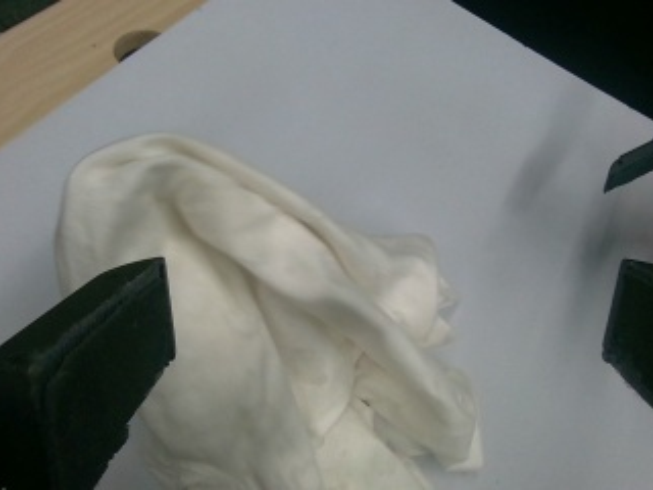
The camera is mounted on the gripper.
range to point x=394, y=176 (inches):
14
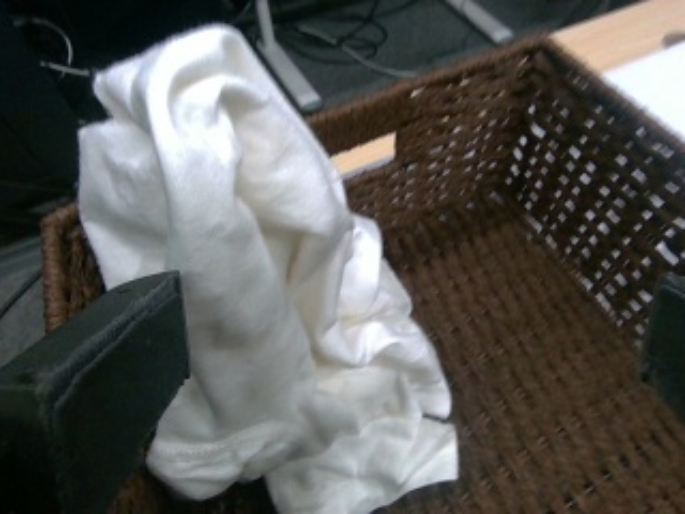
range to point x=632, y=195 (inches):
9
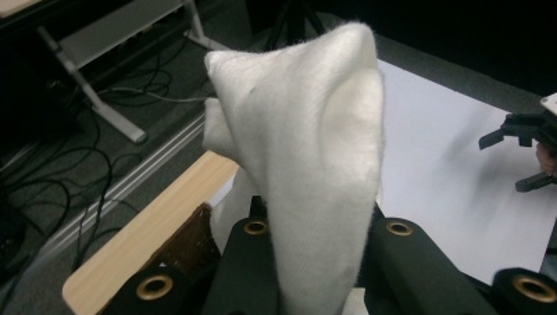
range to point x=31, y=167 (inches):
59
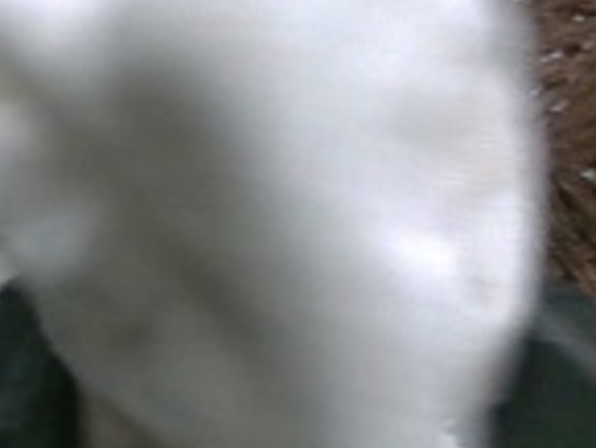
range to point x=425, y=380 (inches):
3
